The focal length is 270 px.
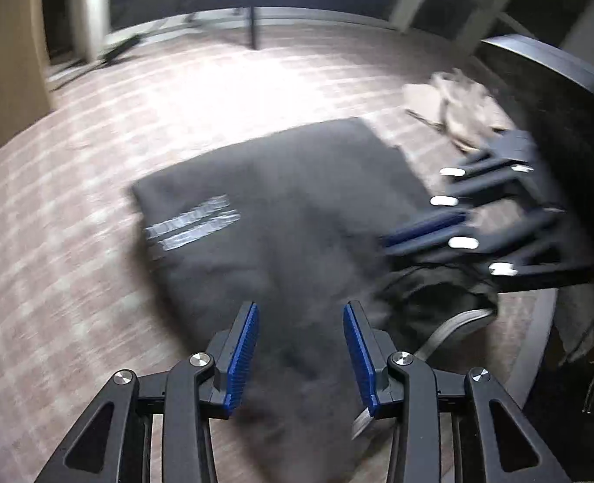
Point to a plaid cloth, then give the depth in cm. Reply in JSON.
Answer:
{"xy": [88, 203], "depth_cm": 16.5}

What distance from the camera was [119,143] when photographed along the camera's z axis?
19.5 cm

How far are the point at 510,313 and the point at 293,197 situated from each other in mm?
274

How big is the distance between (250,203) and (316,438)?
169 mm

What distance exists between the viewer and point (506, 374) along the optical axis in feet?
0.620

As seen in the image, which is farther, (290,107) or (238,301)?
(290,107)

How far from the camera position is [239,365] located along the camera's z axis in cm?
8.1

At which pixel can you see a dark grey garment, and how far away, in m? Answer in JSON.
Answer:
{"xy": [288, 212], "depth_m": 0.199}

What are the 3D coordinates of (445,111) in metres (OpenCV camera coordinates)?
(0.231, -0.201, 0.336)

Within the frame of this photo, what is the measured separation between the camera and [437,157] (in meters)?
0.304

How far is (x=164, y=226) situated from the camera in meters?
0.171

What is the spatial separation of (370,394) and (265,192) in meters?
0.165

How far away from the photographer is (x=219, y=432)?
128mm

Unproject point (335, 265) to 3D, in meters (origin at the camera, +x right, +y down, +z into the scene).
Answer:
(0.028, 0.017, 0.191)

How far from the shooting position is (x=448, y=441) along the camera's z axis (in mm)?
149

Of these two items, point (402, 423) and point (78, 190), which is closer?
point (402, 423)

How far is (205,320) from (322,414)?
94mm

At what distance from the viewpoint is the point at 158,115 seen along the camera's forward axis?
21.9 cm

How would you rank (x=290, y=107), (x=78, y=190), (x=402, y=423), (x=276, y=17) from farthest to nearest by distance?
(x=276, y=17) > (x=290, y=107) > (x=78, y=190) > (x=402, y=423)

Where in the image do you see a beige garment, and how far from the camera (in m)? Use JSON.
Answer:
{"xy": [457, 112], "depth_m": 0.324}
